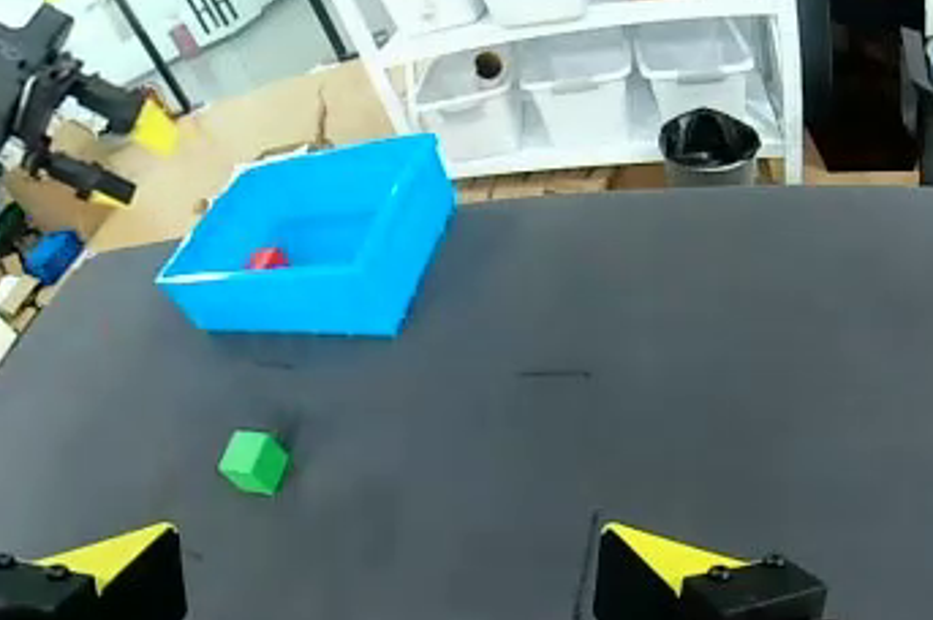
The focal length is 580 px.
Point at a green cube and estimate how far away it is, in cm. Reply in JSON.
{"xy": [257, 463], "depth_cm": 34.8}
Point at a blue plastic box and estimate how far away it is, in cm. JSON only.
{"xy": [306, 292], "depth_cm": 40.7}
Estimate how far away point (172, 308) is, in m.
0.573
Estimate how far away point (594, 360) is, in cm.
33.6
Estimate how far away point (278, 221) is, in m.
0.590
